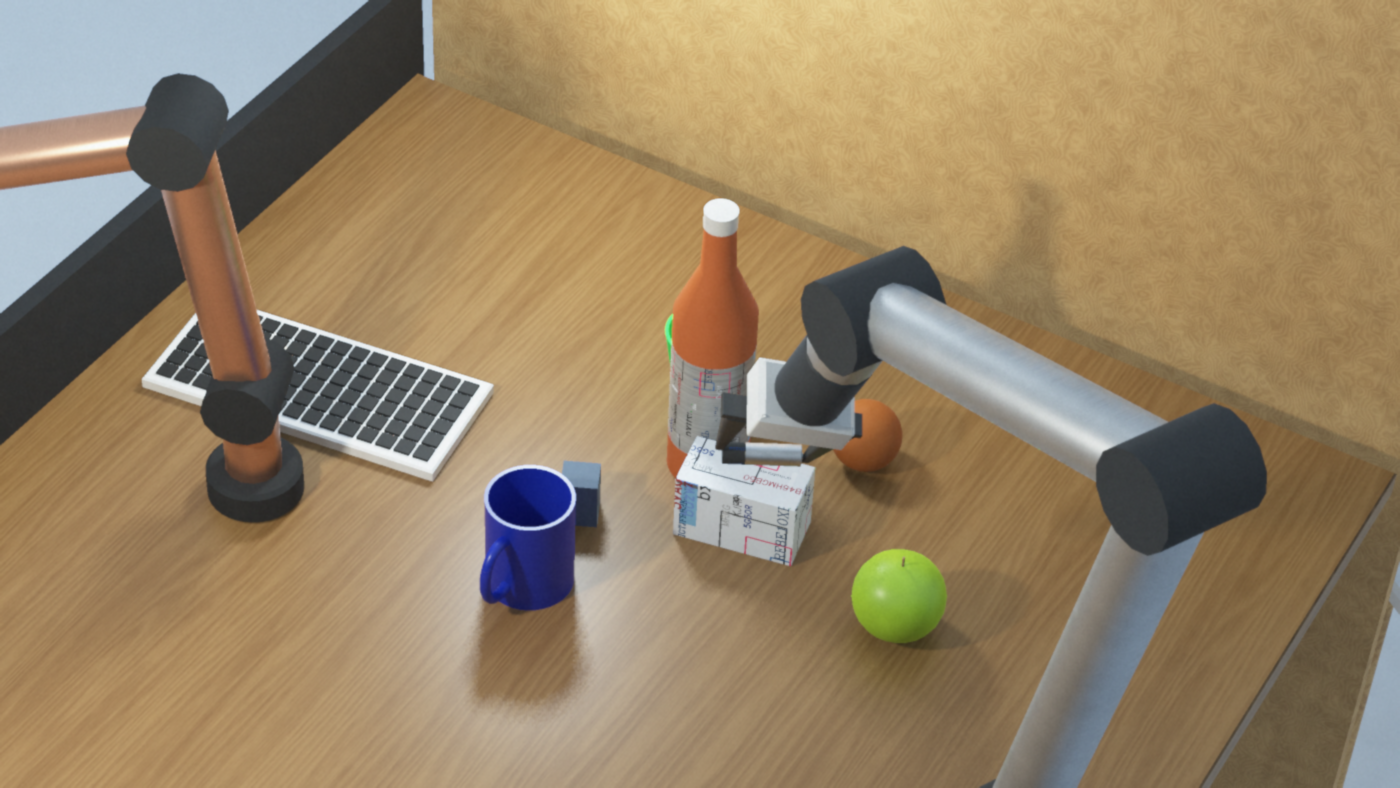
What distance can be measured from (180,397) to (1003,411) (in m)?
1.031

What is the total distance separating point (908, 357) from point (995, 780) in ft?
1.194

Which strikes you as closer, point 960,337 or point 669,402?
point 960,337

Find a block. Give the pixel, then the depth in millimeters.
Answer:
(585, 490), 2755 millimeters

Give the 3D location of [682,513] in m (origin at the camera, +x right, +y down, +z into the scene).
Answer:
(-0.016, 0.107, 2.760)

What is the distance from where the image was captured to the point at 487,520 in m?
2.665

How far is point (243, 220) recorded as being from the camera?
10.044ft

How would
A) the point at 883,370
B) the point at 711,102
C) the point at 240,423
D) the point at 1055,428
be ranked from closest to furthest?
the point at 1055,428 < the point at 240,423 < the point at 883,370 < the point at 711,102

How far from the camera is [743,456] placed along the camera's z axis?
2523 mm

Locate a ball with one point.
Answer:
(875, 438)

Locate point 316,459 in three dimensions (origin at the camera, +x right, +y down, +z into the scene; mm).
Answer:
(-352, 60, 2836)

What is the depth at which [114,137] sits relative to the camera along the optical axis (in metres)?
2.507

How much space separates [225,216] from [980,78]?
0.768 m

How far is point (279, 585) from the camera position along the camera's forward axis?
2.719 metres

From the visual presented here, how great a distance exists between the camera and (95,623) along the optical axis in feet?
8.788

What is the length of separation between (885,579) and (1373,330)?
0.555 meters

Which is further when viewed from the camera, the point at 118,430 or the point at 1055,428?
the point at 118,430

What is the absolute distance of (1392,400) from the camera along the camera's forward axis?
114.22 inches

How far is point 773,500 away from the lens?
271.9cm
